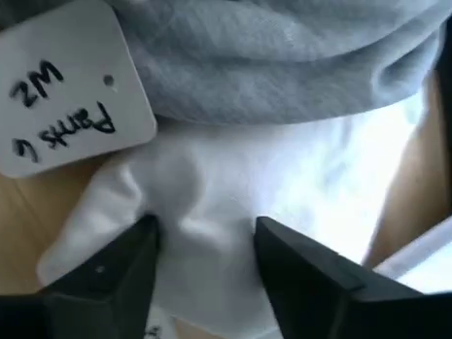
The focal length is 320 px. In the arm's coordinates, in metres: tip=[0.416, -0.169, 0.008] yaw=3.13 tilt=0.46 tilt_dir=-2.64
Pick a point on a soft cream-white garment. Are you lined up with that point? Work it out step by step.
Soft cream-white garment: pixel (254, 210)
Spot straight below the gripper: (210, 229)
Gap right in the image ≈ 0.013 m
Gap up in the image ≈ 0.007 m
Image right, in the arm's axes = (cos(yaw), sin(yaw)) = (cos(3.13), sin(3.13)) = (-1.000, 0.012)
Image up, in the arm's axes = (-sin(yaw), cos(yaw)) = (-0.012, -1.000)
Move = gap right * image right + gap up * image up = 0.013 * (-1.000, 0.012) + 0.007 * (-0.012, -1.000) = (-0.013, -0.007) m
New position = tip + move = (0.416, -0.169) + (-0.013, -0.007) = (0.403, -0.176) m
Length of the move = sqrt((-0.013)^2 + (-0.007)^2) = 0.015 m
Lined up (within 0.02 m)? 0.015 < 0.02, so yes
